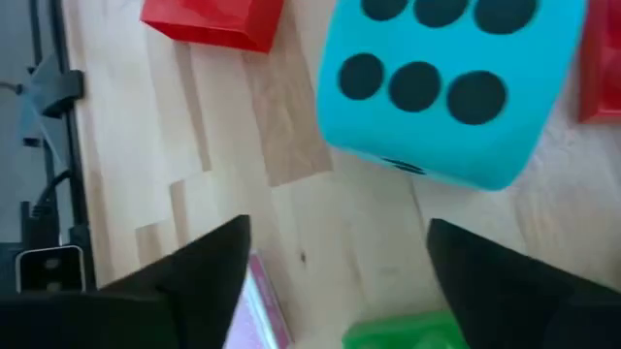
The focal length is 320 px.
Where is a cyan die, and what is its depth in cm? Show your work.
Pixel: (442, 74)
Edges: (325, 51), (555, 98)
Apparent span = sqrt((555 - 325)**2 + (98 - 51)**2) = 235 px
True span ~ 7.4 cm
Depth = focal length * true span / apparent span = 320 * 7.4 / 235 = 10.1 cm
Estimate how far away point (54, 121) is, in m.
0.306
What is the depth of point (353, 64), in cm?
11.2
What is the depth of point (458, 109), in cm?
9.8
